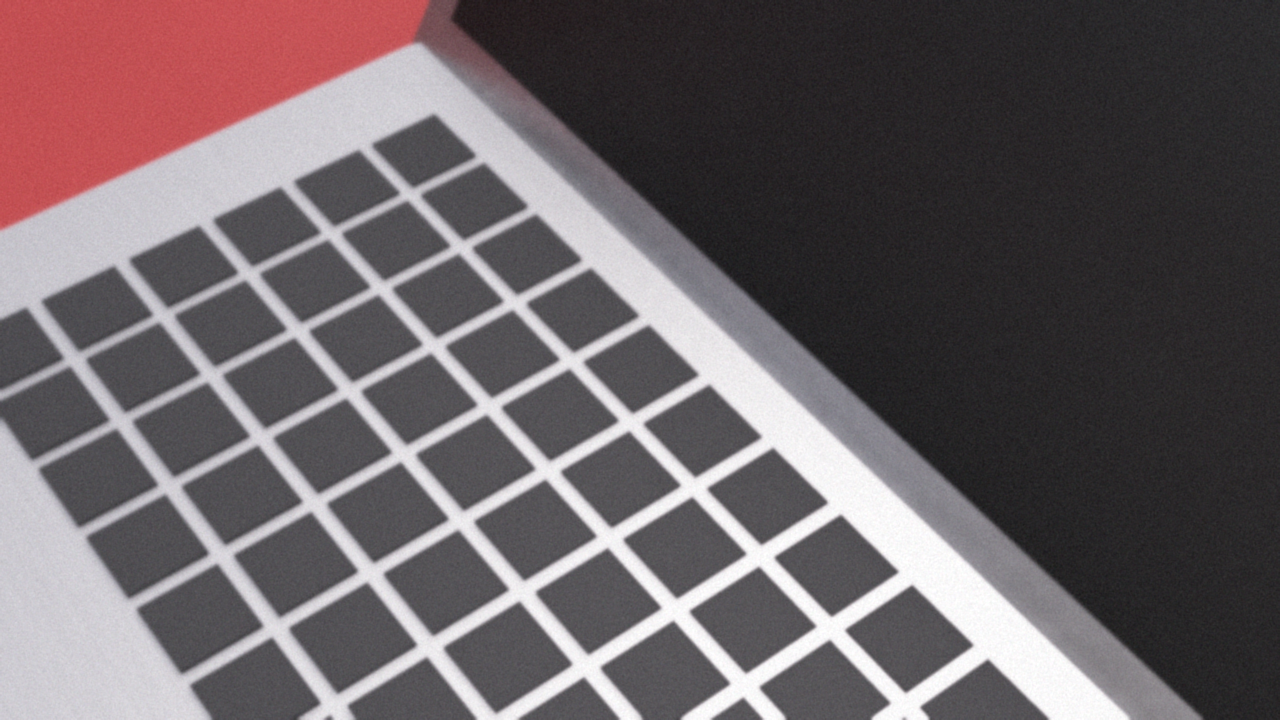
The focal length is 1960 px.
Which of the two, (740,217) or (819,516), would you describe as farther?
(740,217)

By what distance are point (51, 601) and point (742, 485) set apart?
123 millimetres

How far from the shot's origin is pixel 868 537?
0.350 meters

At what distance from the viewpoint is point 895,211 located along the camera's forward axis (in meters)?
0.352

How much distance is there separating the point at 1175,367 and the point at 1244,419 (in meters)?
0.014

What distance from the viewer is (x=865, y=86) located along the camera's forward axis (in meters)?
0.355

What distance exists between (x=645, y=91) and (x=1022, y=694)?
0.142 meters

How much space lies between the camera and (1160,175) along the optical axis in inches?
12.45

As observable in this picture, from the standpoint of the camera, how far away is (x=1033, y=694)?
32.9 centimetres

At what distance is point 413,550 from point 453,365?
0.143ft

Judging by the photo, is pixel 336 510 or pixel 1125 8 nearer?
pixel 1125 8

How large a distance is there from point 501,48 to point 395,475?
109mm

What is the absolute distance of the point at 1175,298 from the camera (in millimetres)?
316

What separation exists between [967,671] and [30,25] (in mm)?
270

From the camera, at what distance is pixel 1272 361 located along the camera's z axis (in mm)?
305

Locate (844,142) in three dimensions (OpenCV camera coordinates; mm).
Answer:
(37, -40, 359)

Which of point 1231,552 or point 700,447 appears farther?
point 700,447

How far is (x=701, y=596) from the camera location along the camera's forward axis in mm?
341

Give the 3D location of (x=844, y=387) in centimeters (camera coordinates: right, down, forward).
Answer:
(3.8, 0.5, 36.2)

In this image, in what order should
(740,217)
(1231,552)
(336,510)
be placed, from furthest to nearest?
(740,217) → (336,510) → (1231,552)

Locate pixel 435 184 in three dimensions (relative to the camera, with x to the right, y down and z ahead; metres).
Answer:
(-0.043, -0.037, 0.408)

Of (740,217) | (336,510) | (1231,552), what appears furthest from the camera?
(740,217)

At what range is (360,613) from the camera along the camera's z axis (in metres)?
0.337
